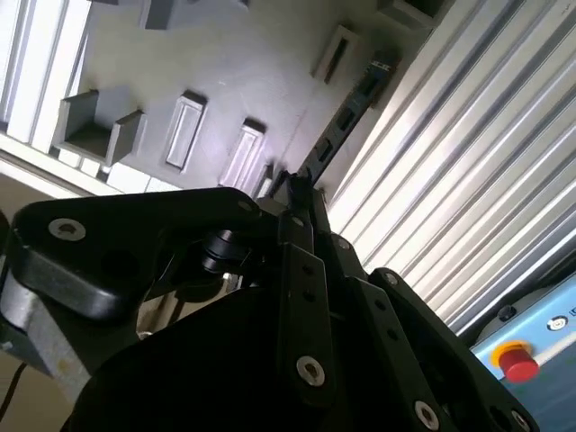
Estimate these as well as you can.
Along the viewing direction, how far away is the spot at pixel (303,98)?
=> About 25.6 cm
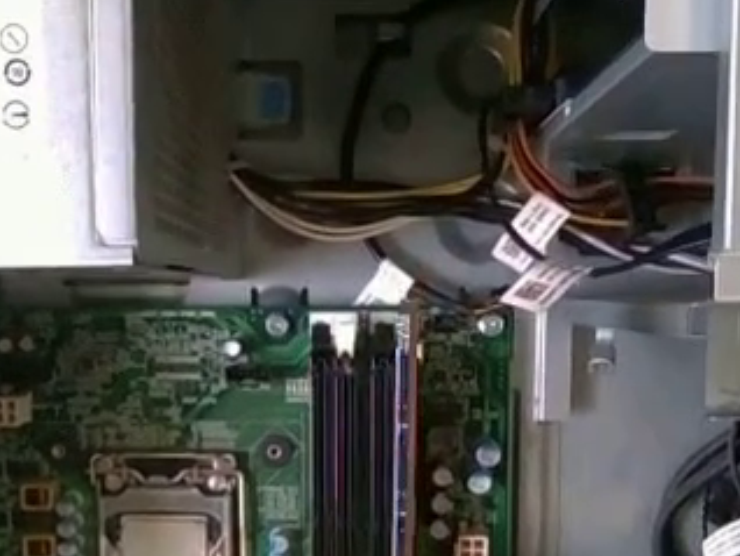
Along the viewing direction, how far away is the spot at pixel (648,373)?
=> About 33.1 cm
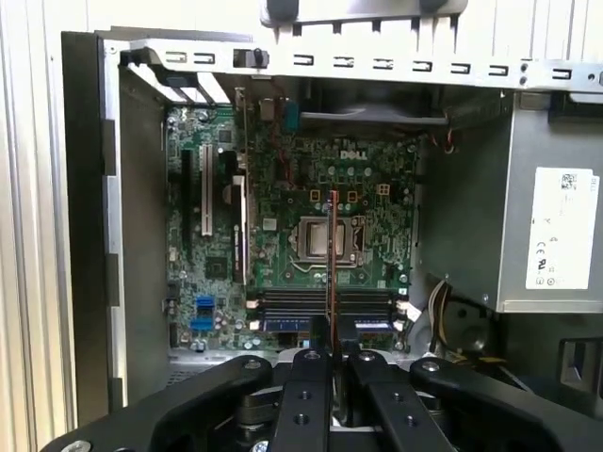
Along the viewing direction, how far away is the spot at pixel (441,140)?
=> About 31.9 cm
